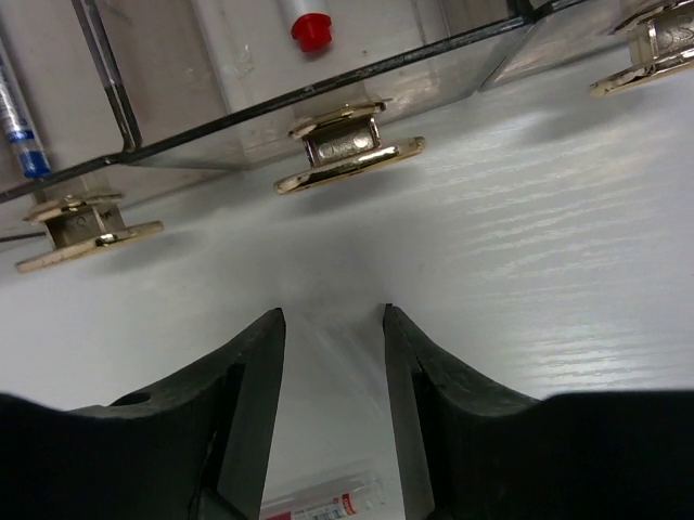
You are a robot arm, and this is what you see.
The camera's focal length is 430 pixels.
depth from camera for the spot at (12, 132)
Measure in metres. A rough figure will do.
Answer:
0.15 metres
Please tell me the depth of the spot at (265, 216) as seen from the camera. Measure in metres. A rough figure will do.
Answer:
0.15 metres
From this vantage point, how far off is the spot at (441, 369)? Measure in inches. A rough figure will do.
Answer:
4 inches
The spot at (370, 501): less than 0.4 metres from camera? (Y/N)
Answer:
Y
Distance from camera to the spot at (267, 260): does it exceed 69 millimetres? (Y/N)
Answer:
Y
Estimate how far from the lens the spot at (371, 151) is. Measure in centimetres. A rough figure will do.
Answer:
10 centimetres
